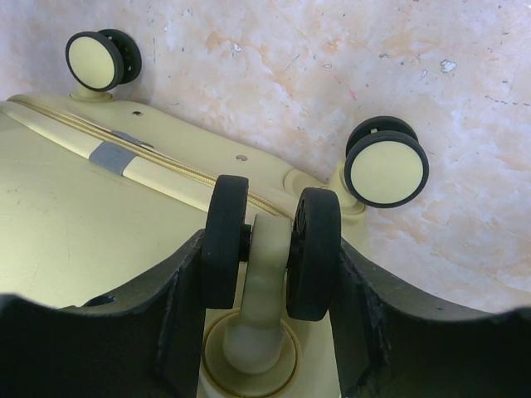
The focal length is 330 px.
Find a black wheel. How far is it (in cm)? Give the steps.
Pixel: (316, 240)
Edges: (308, 320), (319, 189)
Apparent size = √((319 − 308)² + (320 − 189)²) = 131 px
Actual size ≈ 4.9 cm
Distance from the camera = focal length × actual size / apparent size = 330 × 4.9 / 131 = 12.3 cm
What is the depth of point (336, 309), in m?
0.123
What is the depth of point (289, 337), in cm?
13.7
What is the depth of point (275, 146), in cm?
30.5
